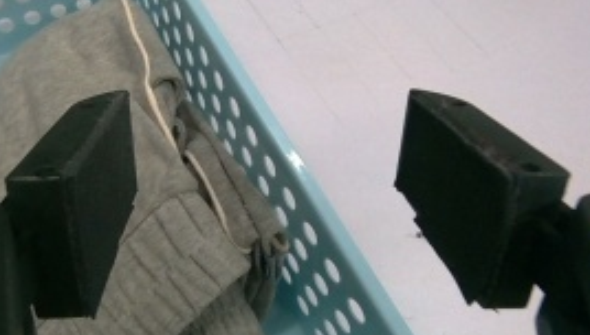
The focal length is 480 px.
**Question:** How distant is the point at (263, 197) from the thin pale drawstring at (155, 102)?
**Answer:** About 67 millimetres.

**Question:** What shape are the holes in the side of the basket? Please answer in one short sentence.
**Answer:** The holes are oval.

**Question:** Is the thin pale drawstring at (155, 102) more in the foreground than the point at (91, 168)?
**Answer:** No.

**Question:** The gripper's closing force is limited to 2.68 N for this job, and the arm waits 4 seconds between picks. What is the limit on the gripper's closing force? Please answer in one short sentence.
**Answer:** The closing force is limited to 2.68 N.

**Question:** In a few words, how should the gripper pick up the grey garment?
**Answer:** Pinch a fabric fold, lift gently

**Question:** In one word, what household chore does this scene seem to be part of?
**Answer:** Laundry

**Question:** How far from the camera would you say the point at (49, 73) is?
**Answer:** About 208 millimetres.

